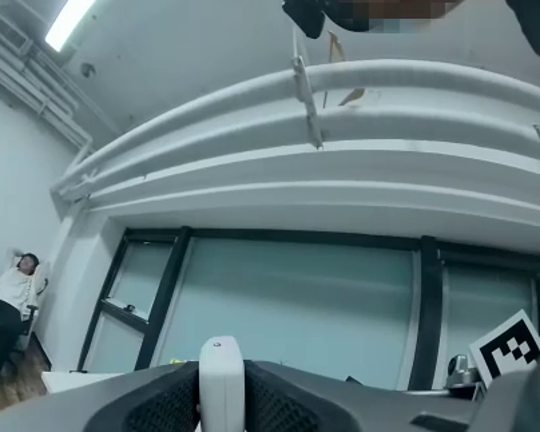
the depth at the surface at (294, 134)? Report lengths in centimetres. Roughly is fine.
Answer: 97 cm
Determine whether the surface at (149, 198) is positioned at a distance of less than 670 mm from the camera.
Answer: no
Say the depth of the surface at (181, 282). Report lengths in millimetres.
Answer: 1410 mm
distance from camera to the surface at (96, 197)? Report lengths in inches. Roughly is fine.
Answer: 72 in
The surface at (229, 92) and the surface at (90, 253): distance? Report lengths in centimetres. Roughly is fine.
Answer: 196 cm
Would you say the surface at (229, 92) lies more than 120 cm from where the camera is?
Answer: no
